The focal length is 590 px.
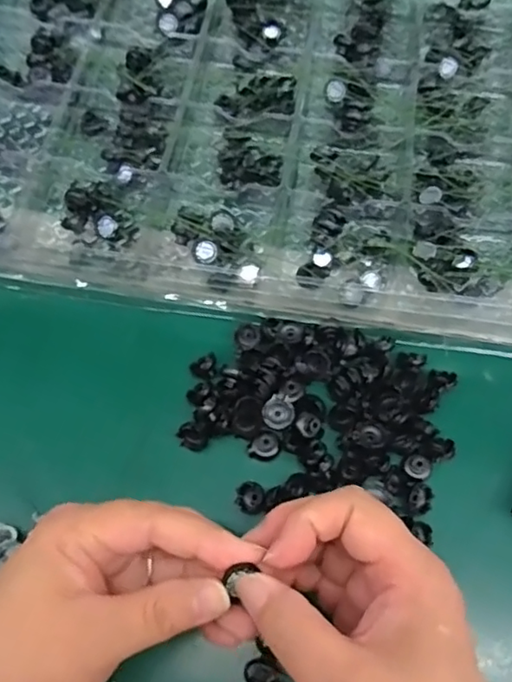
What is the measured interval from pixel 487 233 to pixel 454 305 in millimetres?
47

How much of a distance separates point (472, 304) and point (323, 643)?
213 millimetres

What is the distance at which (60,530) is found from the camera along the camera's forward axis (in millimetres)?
219

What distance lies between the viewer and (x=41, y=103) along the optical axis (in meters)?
0.39

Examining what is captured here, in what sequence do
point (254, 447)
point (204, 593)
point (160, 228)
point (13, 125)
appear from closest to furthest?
1. point (204, 593)
2. point (254, 447)
3. point (160, 228)
4. point (13, 125)

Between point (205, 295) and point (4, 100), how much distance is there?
0.19m

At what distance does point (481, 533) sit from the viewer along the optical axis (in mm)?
291

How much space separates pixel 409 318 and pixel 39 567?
230mm

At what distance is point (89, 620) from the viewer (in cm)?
19.3

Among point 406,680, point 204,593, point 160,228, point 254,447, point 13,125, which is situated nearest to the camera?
point 406,680

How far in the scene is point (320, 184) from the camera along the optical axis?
36.3 centimetres

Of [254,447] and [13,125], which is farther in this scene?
[13,125]

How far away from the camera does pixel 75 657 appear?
0.619ft

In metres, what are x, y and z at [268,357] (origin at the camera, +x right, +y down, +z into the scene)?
(0.008, 0.010, 0.319)

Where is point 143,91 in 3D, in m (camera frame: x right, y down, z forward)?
(-0.070, -0.156, 0.389)

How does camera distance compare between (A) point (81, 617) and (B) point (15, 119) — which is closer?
(A) point (81, 617)

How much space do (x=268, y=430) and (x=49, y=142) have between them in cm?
22.5

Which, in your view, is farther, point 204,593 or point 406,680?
point 204,593

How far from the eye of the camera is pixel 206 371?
319 millimetres

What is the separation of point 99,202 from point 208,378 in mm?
121

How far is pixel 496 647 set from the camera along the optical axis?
268 millimetres

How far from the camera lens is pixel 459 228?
0.34 metres

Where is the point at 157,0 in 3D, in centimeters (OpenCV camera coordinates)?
(-6.8, -23.6, 43.6)
